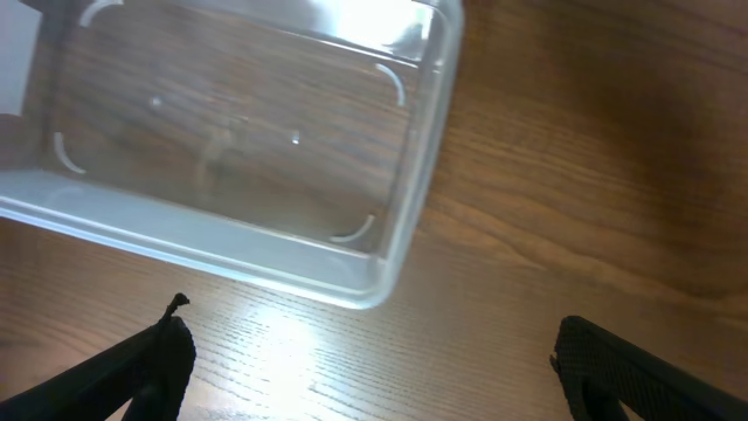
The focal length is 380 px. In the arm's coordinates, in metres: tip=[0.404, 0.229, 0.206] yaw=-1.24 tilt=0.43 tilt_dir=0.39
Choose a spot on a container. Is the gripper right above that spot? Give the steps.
Container: pixel (222, 124)
Going straight down, the gripper lands at: (378, 252)
Error right in the image ≈ -0.128 m
Error up in the image ≈ 0.103 m
Image right, in the arm's axes = (cos(yaw), sin(yaw)) = (cos(-1.24), sin(-1.24)) = (0.325, -0.946)
Image up, in the arm's axes = (-sin(yaw), cos(yaw)) = (0.946, 0.325)
Move = error right × image right + error up × image up = -0.128 × (0.325, -0.946) + 0.103 × (0.946, 0.325) = (0.056, 0.155) m
Goal = tip + move = (0.404, 0.229) + (0.056, 0.155) = (0.460, 0.384) m
Length of the move = √(0.056² + 0.155²) = 0.165 m
Lined up (within 0.02 m)? 0.165 ≥ 0.02, so no
